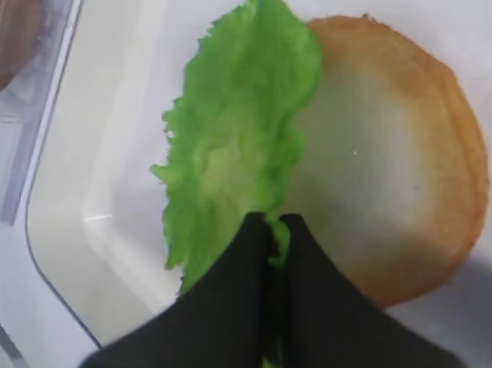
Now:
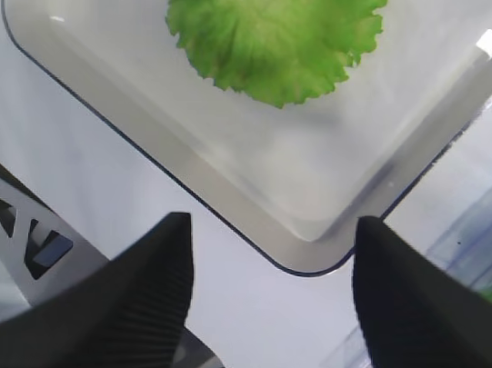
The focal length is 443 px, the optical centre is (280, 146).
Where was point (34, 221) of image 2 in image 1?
out of view
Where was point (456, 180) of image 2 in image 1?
out of view
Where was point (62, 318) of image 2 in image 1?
on the gripper
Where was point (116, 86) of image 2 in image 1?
[152, 308]
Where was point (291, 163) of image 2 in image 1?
out of view
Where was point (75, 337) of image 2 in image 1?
on the gripper
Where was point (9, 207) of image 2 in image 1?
out of view
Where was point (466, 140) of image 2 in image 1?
out of view
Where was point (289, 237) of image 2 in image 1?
out of view
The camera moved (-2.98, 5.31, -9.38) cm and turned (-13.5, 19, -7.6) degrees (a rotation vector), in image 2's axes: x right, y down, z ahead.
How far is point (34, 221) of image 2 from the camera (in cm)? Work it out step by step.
Same point in image 1: out of view, so can't triangulate
Depth ≈ 53.3 cm
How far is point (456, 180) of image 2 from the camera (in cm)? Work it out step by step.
Same point in image 1: out of view, so can't triangulate
Depth ≈ 23.8 cm
